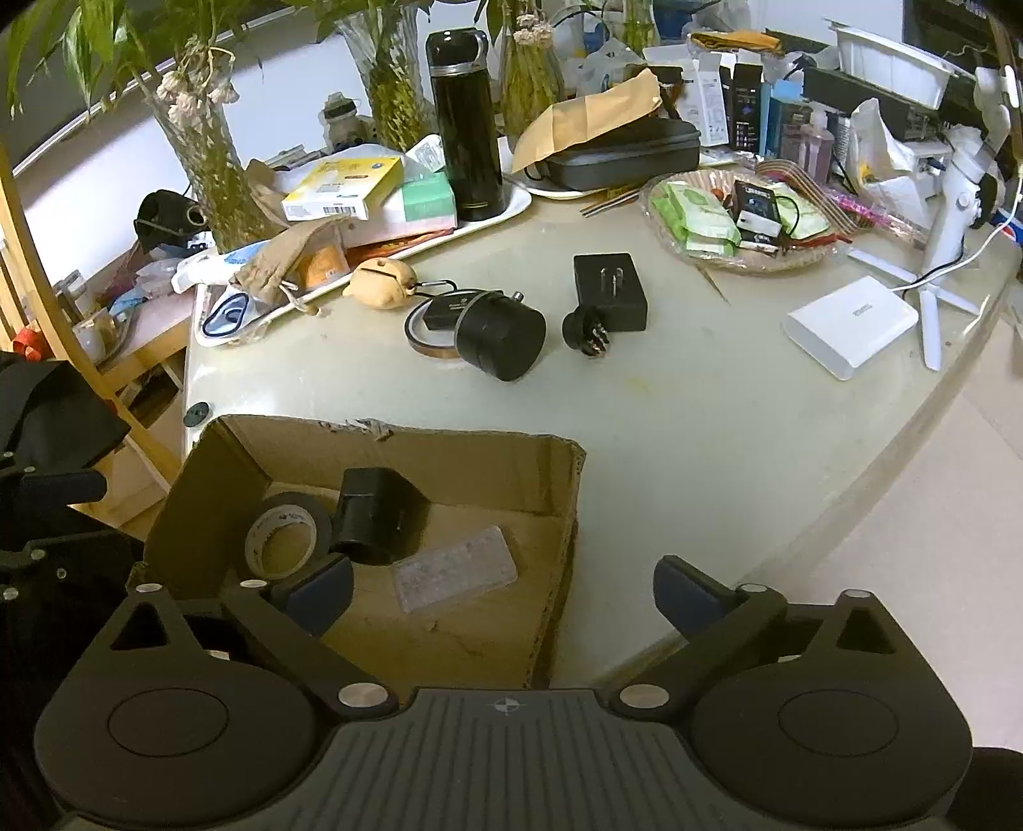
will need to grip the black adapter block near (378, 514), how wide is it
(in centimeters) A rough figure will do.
5 centimeters
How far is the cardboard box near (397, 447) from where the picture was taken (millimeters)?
258 millimeters
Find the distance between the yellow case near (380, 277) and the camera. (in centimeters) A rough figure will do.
41 centimeters
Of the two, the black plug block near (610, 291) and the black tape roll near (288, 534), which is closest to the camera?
the black tape roll
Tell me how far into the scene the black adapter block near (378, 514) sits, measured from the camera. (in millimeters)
260 millimeters
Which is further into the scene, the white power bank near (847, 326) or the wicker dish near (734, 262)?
the wicker dish
